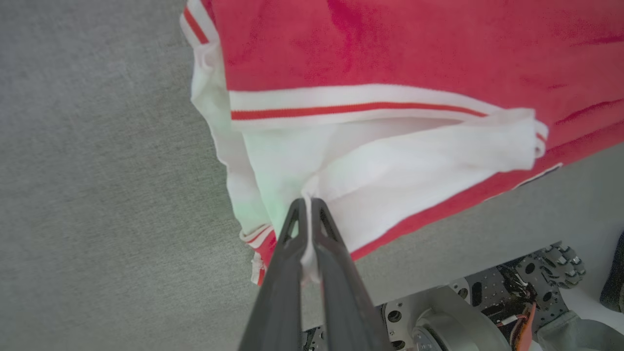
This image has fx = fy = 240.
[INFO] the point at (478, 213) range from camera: 17 cm
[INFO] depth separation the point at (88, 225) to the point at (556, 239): 5 cm
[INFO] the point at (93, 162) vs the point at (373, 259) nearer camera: the point at (93, 162)
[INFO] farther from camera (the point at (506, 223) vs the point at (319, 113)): the point at (506, 223)
